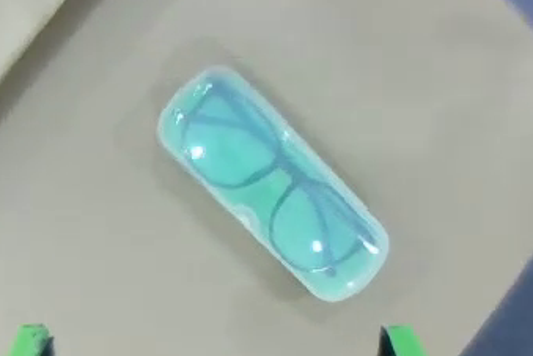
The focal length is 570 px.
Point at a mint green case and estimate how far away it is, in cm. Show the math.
Location: (275, 189)
Opposite edges: (180, 89), (370, 279)
Apparent size = √((370 − 180)² + (279 − 89)²) = 269 px
True size ≈ 16.1 cm
Distance = focal length × true size ÷ apparent size = 570 × 16.1 ÷ 269 = 34.1 cm
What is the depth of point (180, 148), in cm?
32.7
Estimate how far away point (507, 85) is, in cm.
37.8
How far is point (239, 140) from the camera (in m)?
0.326
